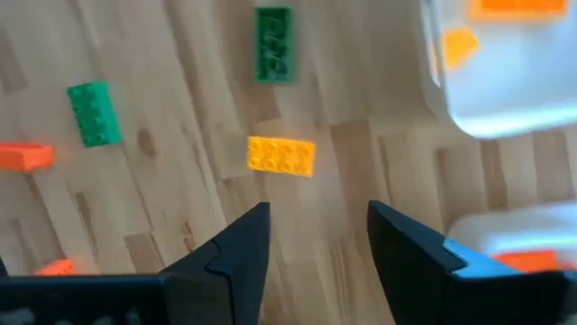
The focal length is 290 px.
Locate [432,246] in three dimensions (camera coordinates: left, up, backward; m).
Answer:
(-0.033, -0.020, -0.070)

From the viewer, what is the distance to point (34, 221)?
1.179 ft

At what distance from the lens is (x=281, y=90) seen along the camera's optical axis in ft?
0.949

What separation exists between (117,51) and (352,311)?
377 mm

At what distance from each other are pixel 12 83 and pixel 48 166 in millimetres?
99

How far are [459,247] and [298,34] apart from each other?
0.254m

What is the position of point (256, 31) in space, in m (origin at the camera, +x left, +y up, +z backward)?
(0.034, 0.117, -0.259)

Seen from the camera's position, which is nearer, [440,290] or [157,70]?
[440,290]

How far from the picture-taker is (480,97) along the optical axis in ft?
0.860

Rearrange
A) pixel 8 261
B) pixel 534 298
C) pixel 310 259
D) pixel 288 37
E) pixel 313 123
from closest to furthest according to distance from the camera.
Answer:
1. pixel 534 298
2. pixel 288 37
3. pixel 313 123
4. pixel 310 259
5. pixel 8 261

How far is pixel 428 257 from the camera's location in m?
0.065

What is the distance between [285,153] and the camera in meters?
0.279

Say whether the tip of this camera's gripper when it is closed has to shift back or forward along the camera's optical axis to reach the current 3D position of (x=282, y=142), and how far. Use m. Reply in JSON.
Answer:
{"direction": "forward", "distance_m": 0.171}

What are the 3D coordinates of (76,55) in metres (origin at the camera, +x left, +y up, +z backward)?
(0.234, 0.115, -0.310)

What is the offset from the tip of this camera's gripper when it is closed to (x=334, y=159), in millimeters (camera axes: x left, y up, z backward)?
(-29, 22, -187)

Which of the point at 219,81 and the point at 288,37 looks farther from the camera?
the point at 219,81

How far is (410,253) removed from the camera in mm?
73

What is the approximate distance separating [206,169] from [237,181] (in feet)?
0.121

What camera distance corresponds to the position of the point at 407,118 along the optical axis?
0.914 feet

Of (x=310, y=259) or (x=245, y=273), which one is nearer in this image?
(x=245, y=273)

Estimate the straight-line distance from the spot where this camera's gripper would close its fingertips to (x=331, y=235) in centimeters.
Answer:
21.3

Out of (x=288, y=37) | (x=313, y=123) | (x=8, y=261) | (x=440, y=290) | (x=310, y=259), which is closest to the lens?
(x=440, y=290)

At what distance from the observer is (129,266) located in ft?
1.162

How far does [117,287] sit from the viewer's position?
36 mm

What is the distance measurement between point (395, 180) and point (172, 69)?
25.2 cm

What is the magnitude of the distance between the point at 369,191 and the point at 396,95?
0.098 meters

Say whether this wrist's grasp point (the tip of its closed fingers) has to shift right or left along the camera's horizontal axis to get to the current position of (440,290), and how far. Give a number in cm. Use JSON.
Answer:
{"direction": "right", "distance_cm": 2.0}
